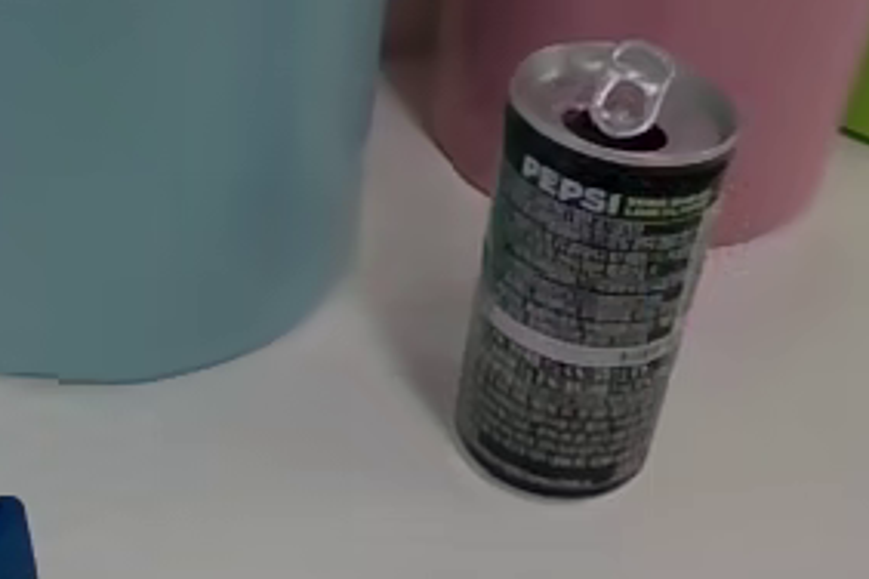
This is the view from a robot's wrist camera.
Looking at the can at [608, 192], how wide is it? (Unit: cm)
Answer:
4.8 cm.
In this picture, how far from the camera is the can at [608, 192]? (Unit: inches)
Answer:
10.0 in.
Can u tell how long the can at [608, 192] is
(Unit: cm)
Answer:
11.3 cm.
